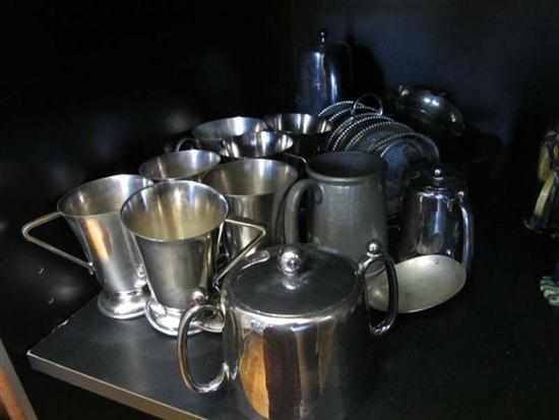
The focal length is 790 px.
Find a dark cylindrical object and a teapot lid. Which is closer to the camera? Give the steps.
Dark cylindrical object: at (323, 75), depth: about 98.7 cm
Teapot lid: at (293, 280), depth: about 60.7 cm
Comparison: 60.7 < 98.7
Closer: teapot lid
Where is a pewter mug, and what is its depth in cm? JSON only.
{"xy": [180, 246], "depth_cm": 65.6}
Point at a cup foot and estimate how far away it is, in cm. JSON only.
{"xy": [123, 303], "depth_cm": 75.4}
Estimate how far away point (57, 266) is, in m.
0.750
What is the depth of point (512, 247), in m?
0.823
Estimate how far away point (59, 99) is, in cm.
73.2
